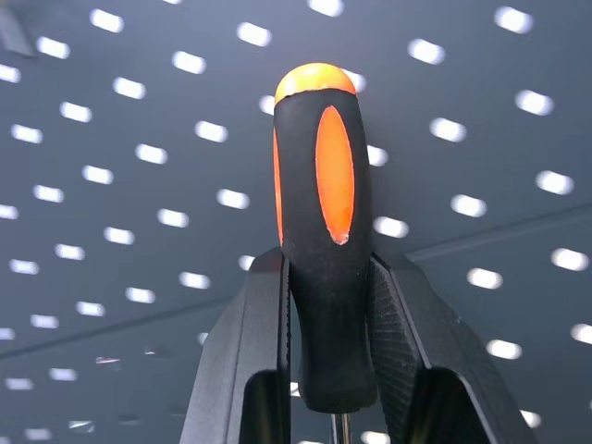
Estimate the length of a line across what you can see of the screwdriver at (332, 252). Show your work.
Real size ≈ 2.0 cm
Opposite edges: (285, 255), (370, 251)
Apparent size = sqrt((370 - 285)^2 + (255 - 251)^2) = 85 px
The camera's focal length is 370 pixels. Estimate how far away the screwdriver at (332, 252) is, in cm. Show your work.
Distance = focal length * real size / apparent size = 370 * 2.0 / 85 = 8.7 cm
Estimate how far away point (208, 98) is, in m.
0.128
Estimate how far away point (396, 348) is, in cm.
6.8
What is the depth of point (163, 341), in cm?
14.7
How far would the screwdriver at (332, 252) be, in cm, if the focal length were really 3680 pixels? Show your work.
Distance = focal length * real size / apparent size = 3680 * 2.0 / 85 = 86.6 cm
